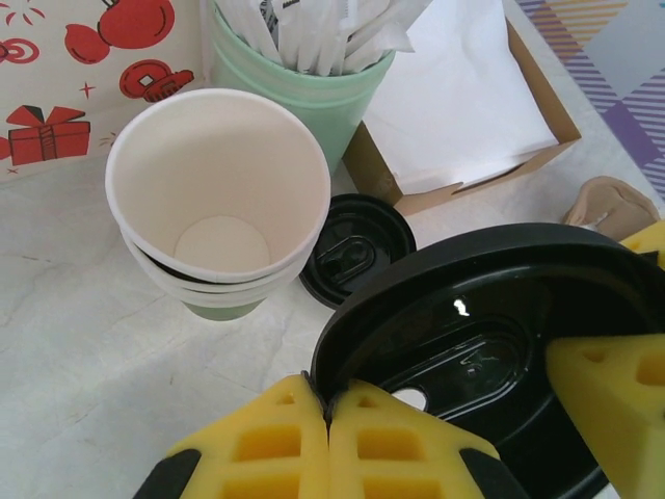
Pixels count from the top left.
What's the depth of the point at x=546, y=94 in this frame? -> 0.392 m.
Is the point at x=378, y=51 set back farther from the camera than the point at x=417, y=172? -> No.
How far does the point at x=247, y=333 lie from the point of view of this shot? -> 0.300 m.
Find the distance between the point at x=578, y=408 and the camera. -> 0.096 m.
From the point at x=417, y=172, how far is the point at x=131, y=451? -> 0.289 m.
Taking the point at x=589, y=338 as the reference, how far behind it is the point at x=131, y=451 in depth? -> 0.159 m.
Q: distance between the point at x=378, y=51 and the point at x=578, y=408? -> 0.147 m.
